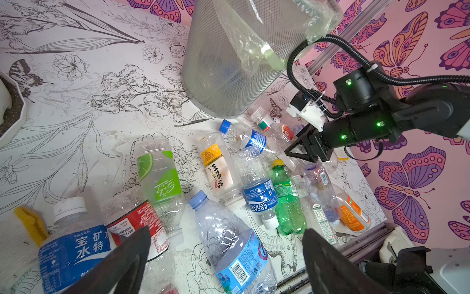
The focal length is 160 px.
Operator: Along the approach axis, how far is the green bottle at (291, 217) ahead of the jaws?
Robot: 18 centimeters.
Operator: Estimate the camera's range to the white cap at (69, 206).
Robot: 21 centimeters.
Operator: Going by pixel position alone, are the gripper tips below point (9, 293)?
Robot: Nope.
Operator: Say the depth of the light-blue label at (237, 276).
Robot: 27 centimeters.
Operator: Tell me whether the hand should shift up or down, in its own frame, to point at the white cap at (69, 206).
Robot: Down.
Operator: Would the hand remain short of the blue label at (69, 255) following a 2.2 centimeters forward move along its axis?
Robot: Yep.
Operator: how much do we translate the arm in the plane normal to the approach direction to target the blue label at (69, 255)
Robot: Left by 17 centimeters / down by 9 centimeters.
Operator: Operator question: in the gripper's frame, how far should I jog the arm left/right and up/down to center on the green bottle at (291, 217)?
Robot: Right by 13 centimeters / down by 20 centimeters.
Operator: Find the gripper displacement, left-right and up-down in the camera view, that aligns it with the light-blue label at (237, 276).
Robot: Right by 2 centimeters / down by 21 centimeters.
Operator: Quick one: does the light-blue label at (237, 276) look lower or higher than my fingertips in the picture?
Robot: Lower.
